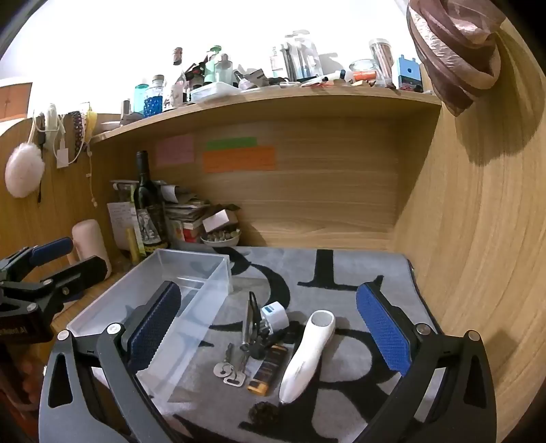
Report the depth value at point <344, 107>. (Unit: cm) Its depth is about 33.5 centimetres.
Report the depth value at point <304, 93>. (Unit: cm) The camera is 26.3 centimetres from point <304, 93>.
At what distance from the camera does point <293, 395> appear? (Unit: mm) Depth: 174 millimetres.
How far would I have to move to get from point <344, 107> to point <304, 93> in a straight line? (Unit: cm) Looks like 11.9 centimetres.
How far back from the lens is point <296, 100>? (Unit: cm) It's about 29.4 centimetres away.
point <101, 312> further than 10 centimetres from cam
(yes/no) Yes
